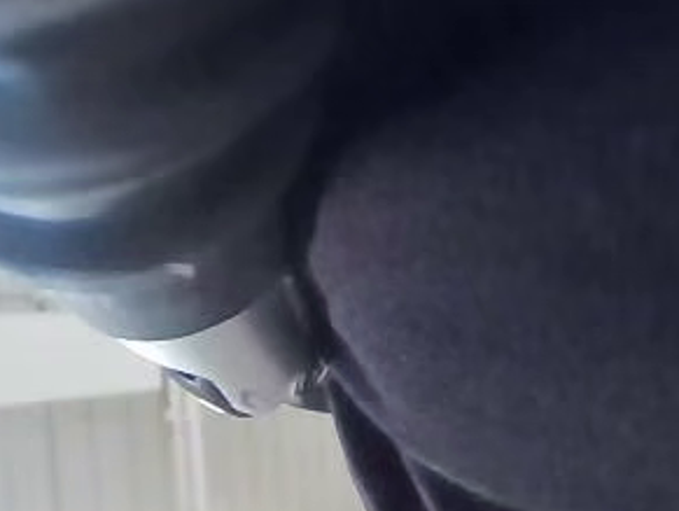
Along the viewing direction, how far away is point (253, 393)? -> around 91 millimetres
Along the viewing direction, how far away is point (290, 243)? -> around 73 millimetres
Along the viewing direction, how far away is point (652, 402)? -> around 69 millimetres
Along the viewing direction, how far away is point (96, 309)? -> around 77 millimetres
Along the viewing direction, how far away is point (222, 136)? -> around 66 millimetres
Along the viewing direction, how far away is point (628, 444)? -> around 70 millimetres
